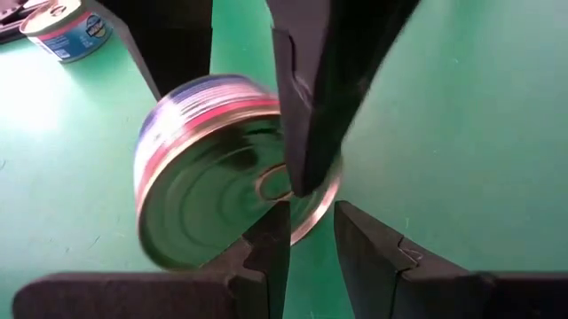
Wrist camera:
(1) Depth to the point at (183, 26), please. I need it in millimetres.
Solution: 126 millimetres
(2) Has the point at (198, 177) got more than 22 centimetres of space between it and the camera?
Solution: no
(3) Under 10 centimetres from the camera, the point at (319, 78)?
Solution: yes
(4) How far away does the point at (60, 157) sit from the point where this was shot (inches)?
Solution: 9.5 inches
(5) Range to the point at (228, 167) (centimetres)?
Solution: 9.6 centimetres
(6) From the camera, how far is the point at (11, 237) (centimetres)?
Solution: 20.2 centimetres
